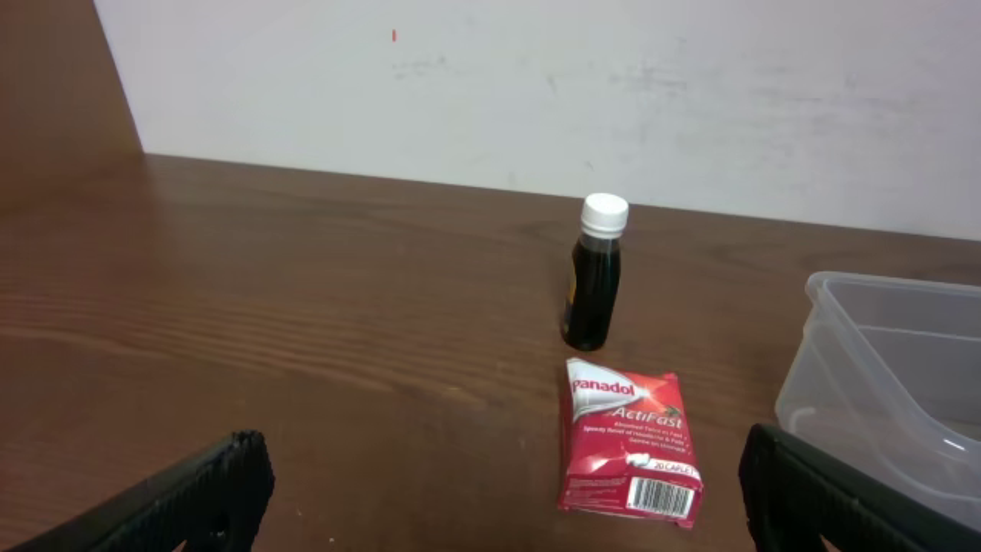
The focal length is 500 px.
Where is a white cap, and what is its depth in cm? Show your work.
Position in the image: (604, 207)
Edge pixels: (583, 211), (626, 220)
Size in pixels = √((626 - 583)² + (220 - 211)²) = 44 px
Actual size ≈ 2.7 cm
Depth = focal length × actual size / size in pixels = 500 × 2.7 / 44 = 30.7 cm
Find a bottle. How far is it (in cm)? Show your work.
Position in the image: (593, 281)
Edge pixels: (573, 269), (618, 275)
Size in pixels = √((618 - 573)² + (275 - 269)²) = 45 px
Actual size ≈ 3.1 cm
Depth = focal length × actual size / size in pixels = 500 × 3.1 / 45 = 34.4 cm
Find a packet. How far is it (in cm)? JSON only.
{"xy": [632, 468], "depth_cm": 24.8}
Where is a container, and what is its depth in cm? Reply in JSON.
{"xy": [880, 396], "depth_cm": 22.2}
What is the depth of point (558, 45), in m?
0.51
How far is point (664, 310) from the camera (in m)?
0.42
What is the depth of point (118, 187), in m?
0.58
